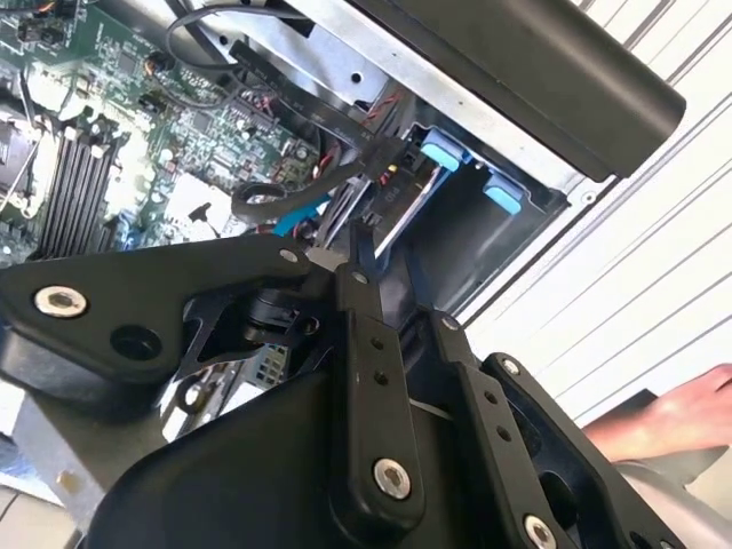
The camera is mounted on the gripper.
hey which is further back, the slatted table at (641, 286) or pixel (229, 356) slatted table at (641, 286)
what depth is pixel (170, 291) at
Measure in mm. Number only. 81
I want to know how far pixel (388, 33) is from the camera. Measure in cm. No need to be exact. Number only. 15
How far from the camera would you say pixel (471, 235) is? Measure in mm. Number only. 252
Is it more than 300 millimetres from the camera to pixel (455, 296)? nope
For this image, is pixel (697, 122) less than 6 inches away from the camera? nope
